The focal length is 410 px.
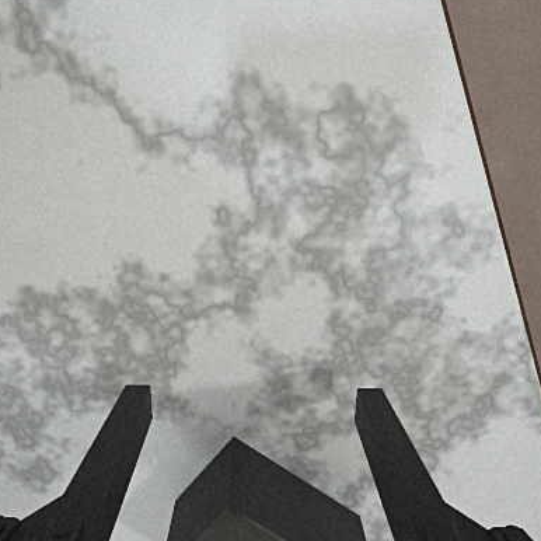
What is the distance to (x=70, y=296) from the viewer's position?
14.8 centimetres

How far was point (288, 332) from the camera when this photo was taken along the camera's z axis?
15.6 cm

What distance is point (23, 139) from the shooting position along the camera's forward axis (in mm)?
128

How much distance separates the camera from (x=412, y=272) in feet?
0.490

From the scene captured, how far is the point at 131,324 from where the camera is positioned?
0.153 metres

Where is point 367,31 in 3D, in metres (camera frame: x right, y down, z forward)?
(0.030, -0.073, 0.121)

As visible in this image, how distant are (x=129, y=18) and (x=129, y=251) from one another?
0.245 feet

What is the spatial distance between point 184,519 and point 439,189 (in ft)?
0.504

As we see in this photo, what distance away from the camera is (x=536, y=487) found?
185 millimetres

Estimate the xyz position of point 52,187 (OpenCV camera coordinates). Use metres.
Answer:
(-0.074, -0.029, 0.134)

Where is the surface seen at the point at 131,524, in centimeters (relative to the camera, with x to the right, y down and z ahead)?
(-6.2, 11.2, 18.7)

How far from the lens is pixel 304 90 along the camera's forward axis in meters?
0.126

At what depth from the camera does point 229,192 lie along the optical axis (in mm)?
137

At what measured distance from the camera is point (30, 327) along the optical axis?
0.152 meters

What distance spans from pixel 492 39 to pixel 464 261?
694mm
